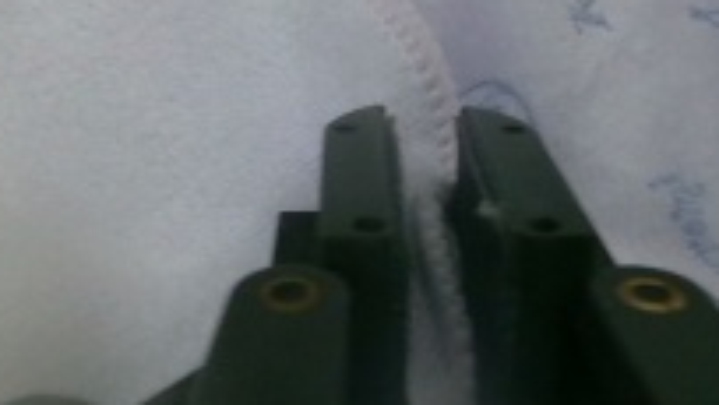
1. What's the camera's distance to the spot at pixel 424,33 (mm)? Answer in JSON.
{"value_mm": 109}
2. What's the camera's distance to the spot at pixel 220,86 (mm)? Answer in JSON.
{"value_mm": 114}
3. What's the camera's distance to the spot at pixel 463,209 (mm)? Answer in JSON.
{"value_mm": 90}
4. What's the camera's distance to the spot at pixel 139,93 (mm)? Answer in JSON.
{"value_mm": 115}
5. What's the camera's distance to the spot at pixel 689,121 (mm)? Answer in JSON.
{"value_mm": 122}
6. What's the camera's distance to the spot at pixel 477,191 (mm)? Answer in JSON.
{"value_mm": 85}
